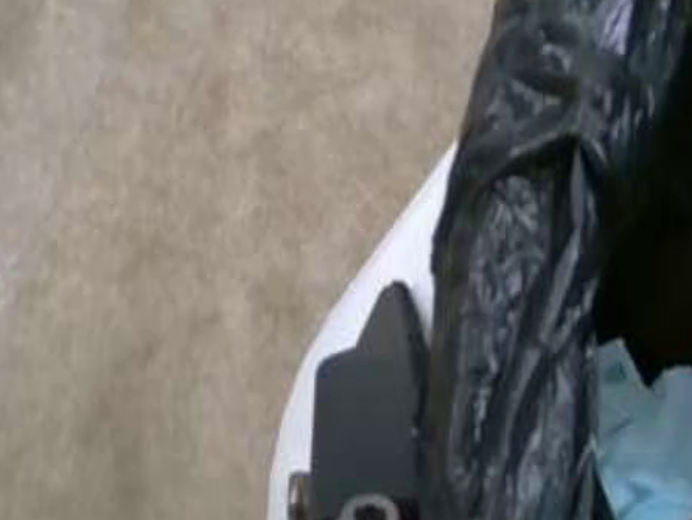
Find the distance between the spot at x=192, y=206 and the camera.
A. 64 cm
B. 118 cm
C. 219 cm
D. 405 cm
=> A
Quick one: the spot at x=86, y=3 nearer the lens than the spot at x=230, y=361?
A. Yes
B. No
=> B
Report the point-to-point distance between the spot at x=230, y=361 and the spot at x=195, y=461.
A. 2 cm
B. 4 cm
C. 7 cm
=> C
What's the distance to the spot at x=87, y=22 from the camera position?
A. 36 cm
B. 278 cm
C. 141 cm
D. 72 cm
=> D
Along the viewing direction, how far away is the spot at x=182, y=221?
A. 102 cm
B. 39 cm
C. 63 cm
D. 165 cm
=> C
Using depth, how far is the spot at x=150, y=167 from the spot at x=192, y=206?
A. 2 cm
B. 5 cm
=> B
please estimate depth for the spot at x=195, y=461
A. 53 cm
B. 23 cm
C. 80 cm
D. 35 cm
=> A
please estimate depth for the spot at x=150, y=167
A. 65 cm
B. 39 cm
C. 23 cm
=> A
